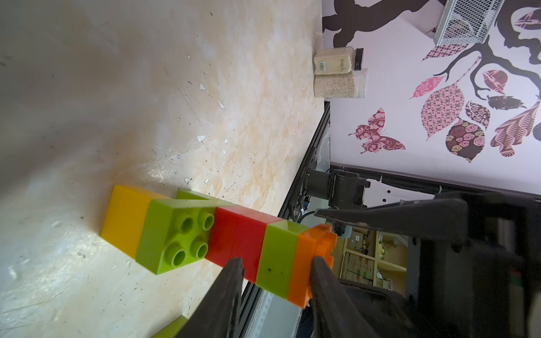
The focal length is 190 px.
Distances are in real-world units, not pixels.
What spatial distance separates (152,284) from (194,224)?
0.087 meters

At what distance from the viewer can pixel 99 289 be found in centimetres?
11.9

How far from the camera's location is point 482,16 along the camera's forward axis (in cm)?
38.7

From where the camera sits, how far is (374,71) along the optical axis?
1.816 ft

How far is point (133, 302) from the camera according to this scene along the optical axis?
139 millimetres

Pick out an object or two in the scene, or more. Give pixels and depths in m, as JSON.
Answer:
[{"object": "giraffe", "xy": [245, 239], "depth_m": 0.113}]

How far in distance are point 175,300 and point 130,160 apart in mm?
130

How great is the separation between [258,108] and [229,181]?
0.102m

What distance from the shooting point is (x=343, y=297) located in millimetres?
67

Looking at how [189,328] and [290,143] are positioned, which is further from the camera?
[290,143]

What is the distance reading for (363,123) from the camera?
670 mm

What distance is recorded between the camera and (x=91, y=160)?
0.351 ft

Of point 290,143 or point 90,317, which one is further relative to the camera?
point 290,143

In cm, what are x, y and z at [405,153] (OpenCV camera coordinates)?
(48.1, -2.8, 68.0)

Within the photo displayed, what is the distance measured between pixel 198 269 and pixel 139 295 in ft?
0.193

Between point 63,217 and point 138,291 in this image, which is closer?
point 63,217

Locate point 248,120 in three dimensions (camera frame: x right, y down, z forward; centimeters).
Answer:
(-3.0, -5.0, 24.1)

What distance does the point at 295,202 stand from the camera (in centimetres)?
42.9
